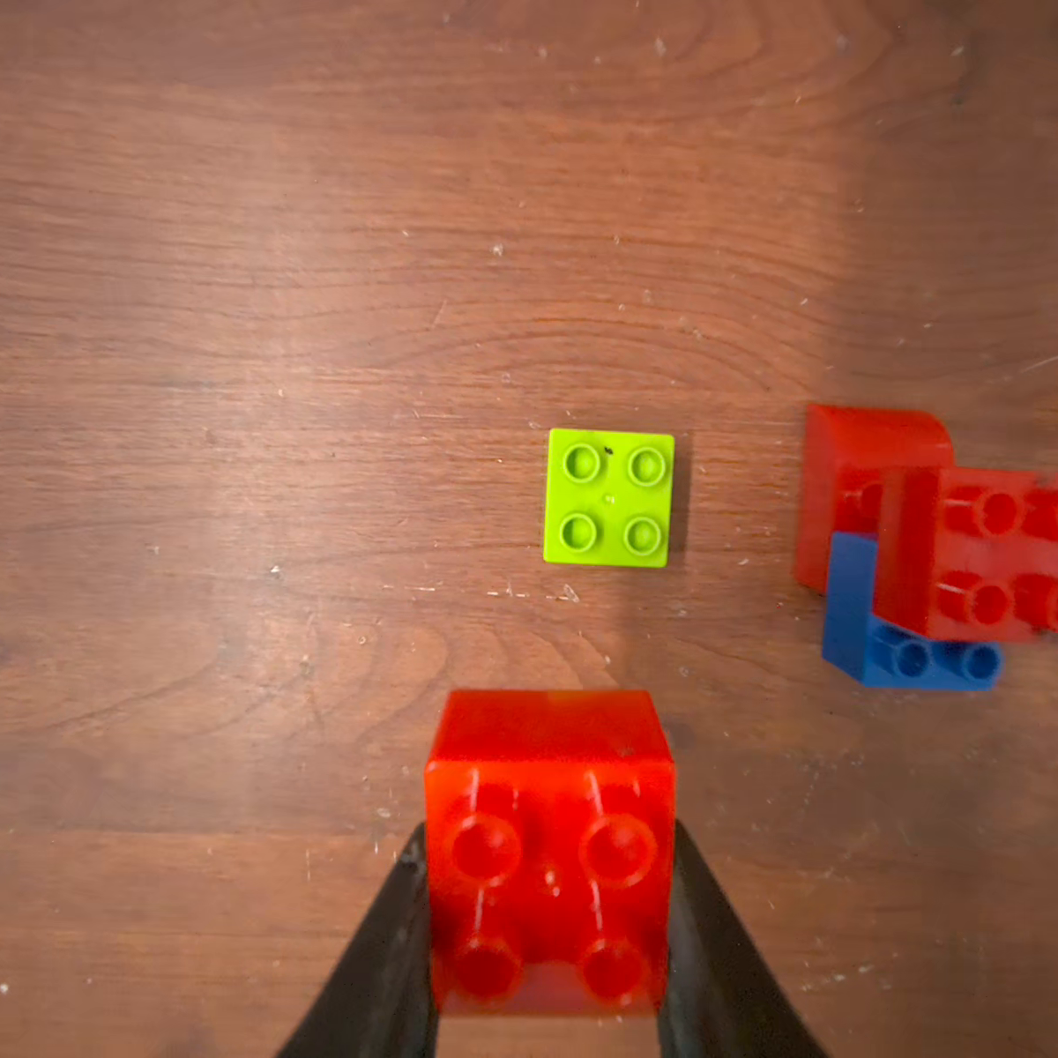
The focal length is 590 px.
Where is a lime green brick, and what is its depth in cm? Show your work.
Location: (607, 495)
Opposite edges: (546, 495), (671, 502)
Size in the image = √((671 − 546)² + (502 − 495)²) = 125 px
Real size ≈ 3.2 cm
Distance from the camera = focal length × real size ÷ size in the image = 590 × 3.2 ÷ 125 = 15.1 cm
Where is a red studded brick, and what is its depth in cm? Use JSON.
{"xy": [549, 804], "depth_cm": 7.5}
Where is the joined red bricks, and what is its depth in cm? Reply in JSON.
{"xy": [999, 548], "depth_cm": 11.6}
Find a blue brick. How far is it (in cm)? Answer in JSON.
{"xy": [849, 597], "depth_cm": 14.2}
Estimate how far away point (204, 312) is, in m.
0.159
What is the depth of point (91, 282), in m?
0.157
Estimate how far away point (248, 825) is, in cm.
17.5
